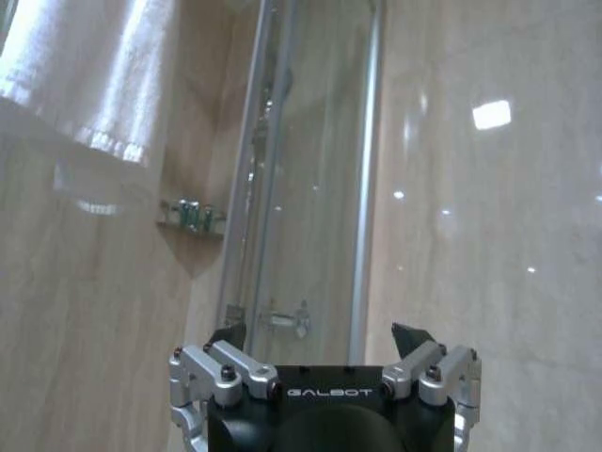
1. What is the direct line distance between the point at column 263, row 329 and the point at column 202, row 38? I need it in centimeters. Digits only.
129.5
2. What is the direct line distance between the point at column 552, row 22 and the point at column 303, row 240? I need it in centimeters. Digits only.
67.3
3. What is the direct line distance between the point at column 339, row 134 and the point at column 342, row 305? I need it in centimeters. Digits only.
36.8
